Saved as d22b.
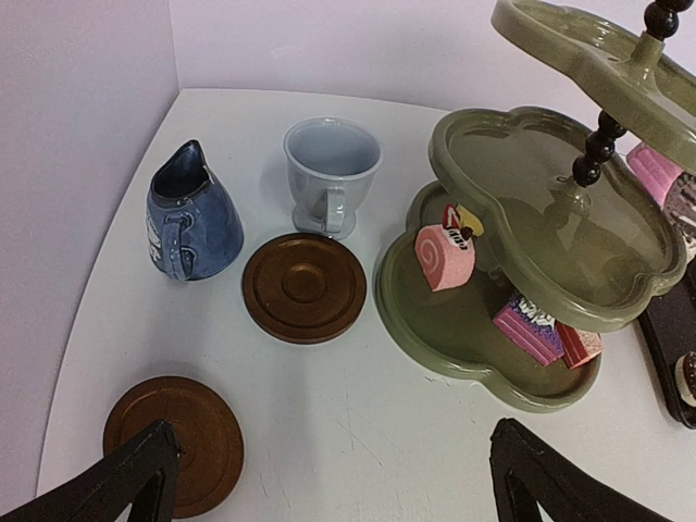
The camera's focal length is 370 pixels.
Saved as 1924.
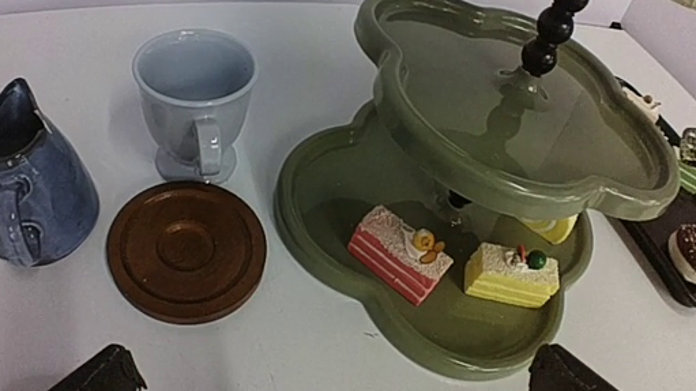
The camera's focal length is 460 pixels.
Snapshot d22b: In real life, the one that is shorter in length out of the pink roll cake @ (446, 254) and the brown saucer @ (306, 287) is the pink roll cake.
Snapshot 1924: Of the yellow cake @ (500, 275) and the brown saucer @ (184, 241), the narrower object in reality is the yellow cake.
